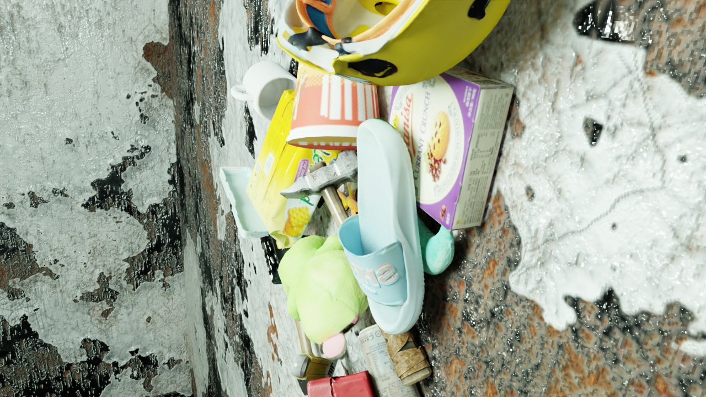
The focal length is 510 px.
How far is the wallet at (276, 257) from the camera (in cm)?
88.2
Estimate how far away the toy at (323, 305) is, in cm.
75.1
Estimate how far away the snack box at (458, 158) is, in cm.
52.2
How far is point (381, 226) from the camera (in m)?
0.524
